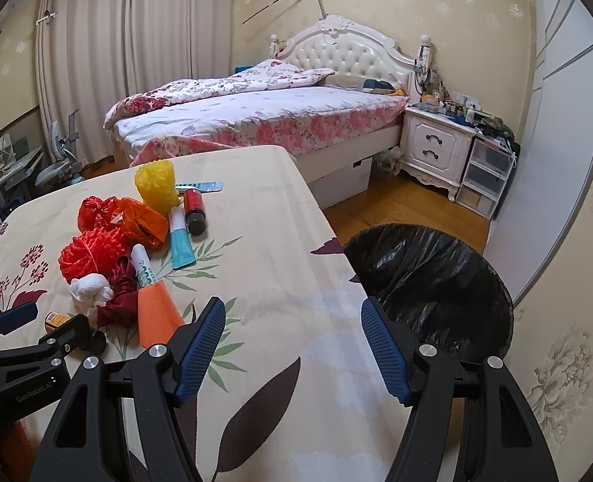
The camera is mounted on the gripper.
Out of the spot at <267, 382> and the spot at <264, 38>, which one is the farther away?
The spot at <264, 38>
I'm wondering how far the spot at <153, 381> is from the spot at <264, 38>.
348.9 centimetres
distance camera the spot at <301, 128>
92.2 centimetres
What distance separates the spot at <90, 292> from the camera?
14.5 centimetres
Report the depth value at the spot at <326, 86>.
173.5 centimetres
